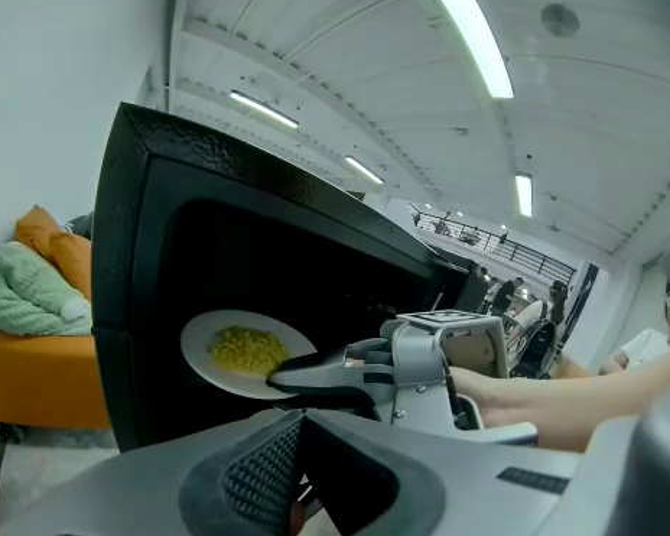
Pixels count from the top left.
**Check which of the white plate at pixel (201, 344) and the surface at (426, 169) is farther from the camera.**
The surface at (426, 169).

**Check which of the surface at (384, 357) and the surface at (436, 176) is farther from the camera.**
The surface at (436, 176).

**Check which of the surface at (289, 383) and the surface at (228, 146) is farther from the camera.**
The surface at (289, 383).

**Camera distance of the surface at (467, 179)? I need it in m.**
3.45 m.

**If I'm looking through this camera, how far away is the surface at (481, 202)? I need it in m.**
3.90 m.

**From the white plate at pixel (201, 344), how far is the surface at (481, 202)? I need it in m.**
4.94 m.

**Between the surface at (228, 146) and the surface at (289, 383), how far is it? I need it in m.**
0.16 m.

